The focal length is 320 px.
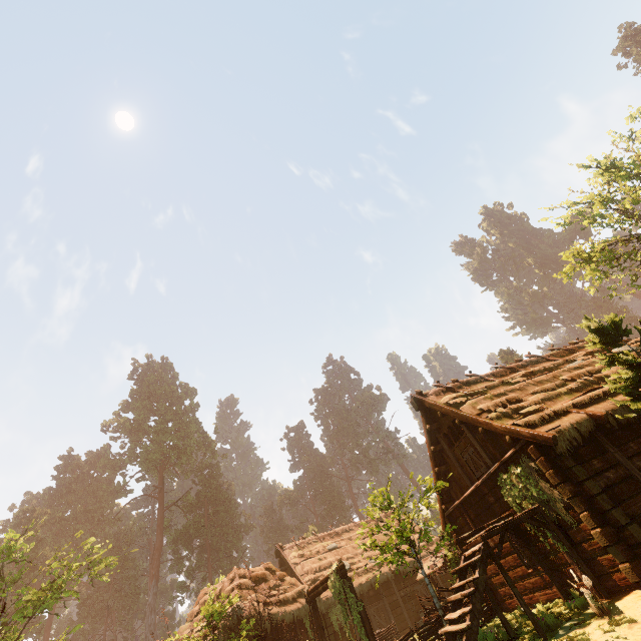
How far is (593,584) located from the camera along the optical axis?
8719mm

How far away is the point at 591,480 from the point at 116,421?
64.3 m

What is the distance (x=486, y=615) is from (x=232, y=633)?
10.5 m

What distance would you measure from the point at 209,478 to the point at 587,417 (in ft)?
208

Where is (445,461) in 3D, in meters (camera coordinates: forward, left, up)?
(14.89, -5.79, -6.54)

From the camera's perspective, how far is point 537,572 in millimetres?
10547

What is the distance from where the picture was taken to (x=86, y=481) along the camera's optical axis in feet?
175

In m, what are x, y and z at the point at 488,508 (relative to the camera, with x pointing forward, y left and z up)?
(12.23, -6.40, -7.16)

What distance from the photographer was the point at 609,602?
7.74 m

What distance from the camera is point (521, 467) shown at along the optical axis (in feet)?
33.4

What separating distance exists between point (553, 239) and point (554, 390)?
82654 millimetres

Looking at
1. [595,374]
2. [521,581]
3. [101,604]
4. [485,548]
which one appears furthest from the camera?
[101,604]

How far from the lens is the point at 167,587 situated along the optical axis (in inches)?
2638

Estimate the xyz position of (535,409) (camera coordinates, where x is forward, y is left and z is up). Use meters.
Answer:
(11.22, -7.52, -3.10)

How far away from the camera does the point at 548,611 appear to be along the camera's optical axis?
9.20 m

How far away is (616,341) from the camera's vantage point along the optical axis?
31.4 feet

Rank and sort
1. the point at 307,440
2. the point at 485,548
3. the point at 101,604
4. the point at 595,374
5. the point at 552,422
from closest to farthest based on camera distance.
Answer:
the point at 485,548
the point at 552,422
the point at 595,374
the point at 101,604
the point at 307,440

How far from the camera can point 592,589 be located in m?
8.70

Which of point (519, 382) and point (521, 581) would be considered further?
point (519, 382)

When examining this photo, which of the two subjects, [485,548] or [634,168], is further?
[634,168]

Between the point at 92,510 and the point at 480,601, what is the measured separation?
202 ft

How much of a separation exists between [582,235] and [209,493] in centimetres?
9236

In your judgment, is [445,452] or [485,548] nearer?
[485,548]
